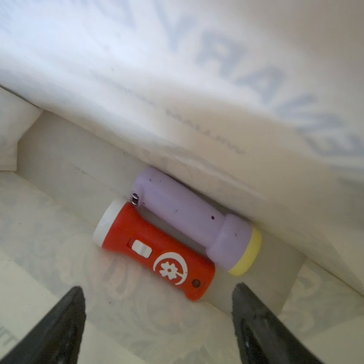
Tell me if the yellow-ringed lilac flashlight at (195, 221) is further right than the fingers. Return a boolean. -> True
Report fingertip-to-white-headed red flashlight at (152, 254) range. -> 9.0 cm
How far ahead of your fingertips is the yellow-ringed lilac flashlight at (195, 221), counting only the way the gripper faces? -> 8.3 cm
